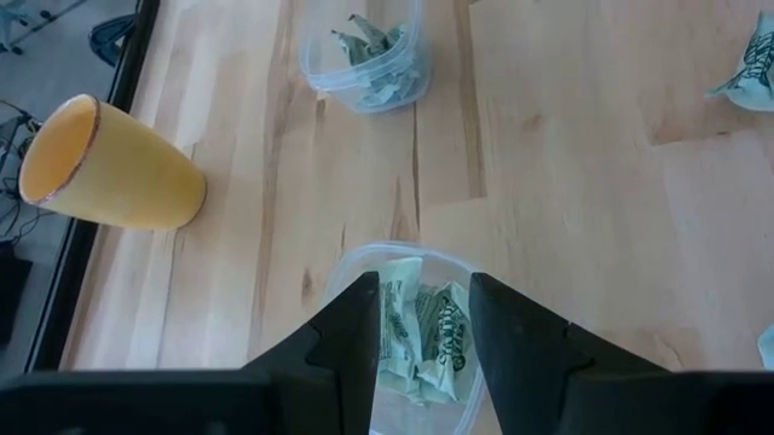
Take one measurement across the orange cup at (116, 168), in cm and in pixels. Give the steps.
Physical size ≈ 8.0 cm
Opposite edges: (99, 222), (133, 119)
Size in the image = √((133 − 99)² + (222 − 119)²) = 108 px
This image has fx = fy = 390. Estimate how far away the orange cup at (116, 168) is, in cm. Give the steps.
Depth = focal length × physical size / size in the image = 390 × 8.0 / 108 = 28.9 cm
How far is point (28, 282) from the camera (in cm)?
211.4
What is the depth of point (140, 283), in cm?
34.8
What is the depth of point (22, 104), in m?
2.907
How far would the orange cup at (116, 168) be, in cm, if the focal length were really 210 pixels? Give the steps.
Depth = focal length × physical size / size in the image = 210 × 8.0 / 108 = 15.6 cm
